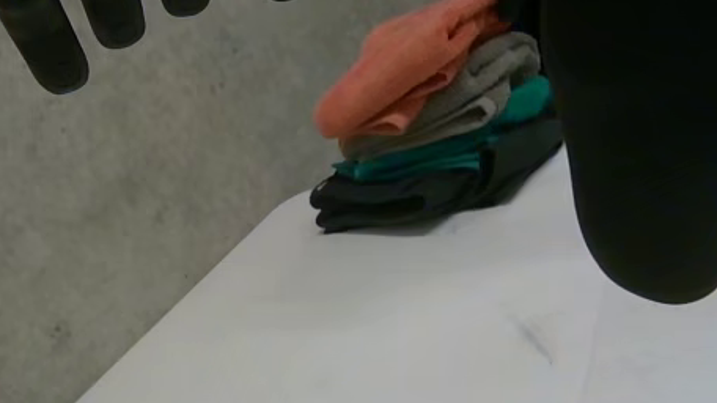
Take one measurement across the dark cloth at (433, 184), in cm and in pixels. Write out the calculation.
Real span: about 26.9 cm
Opposite edges: (319, 215), (556, 152)
Apparent span = sqrt((556 - 319)^2 + (215 - 152)^2) = 245 px
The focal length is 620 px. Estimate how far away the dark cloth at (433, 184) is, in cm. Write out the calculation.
Distance = focal length * real span / apparent span = 620 * 26.9 / 245 = 68.1 cm
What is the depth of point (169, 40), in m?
0.89
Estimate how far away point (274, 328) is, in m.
0.60
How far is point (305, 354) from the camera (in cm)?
52.0
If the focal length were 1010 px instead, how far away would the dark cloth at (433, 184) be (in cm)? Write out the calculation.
Distance = focal length * real span / apparent span = 1010 * 26.9 / 245 = 110.9 cm
